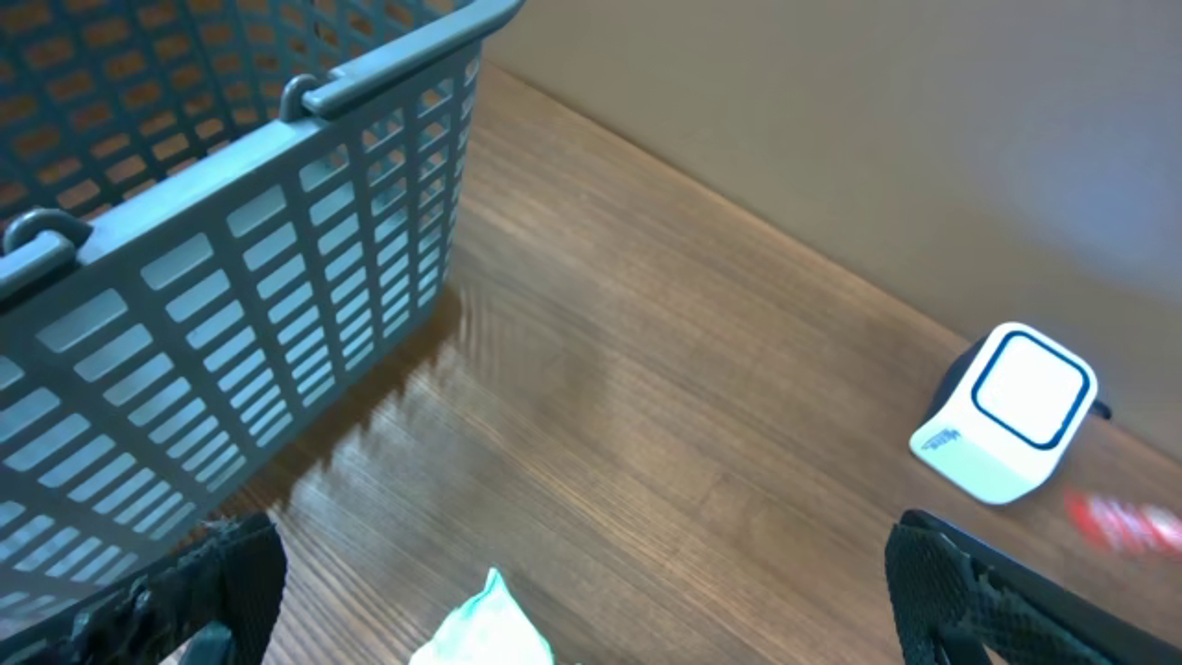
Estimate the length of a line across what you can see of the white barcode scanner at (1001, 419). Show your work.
Actual size ~ 14.3 cm
Opposite edges: (961, 487), (1050, 338)
Size in the image = sqrt((1050 - 961)**2 + (487 - 338)**2) = 174 px
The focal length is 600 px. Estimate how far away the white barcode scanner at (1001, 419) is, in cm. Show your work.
Depth = focal length * actual size / size in the image = 600 * 14.3 / 174 = 49.3 cm
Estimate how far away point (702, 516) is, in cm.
45.2
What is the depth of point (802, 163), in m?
0.585
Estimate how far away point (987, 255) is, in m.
0.539
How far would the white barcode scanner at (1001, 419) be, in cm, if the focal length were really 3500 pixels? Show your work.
Depth = focal length * actual size / size in the image = 3500 * 14.3 / 174 = 287.6 cm
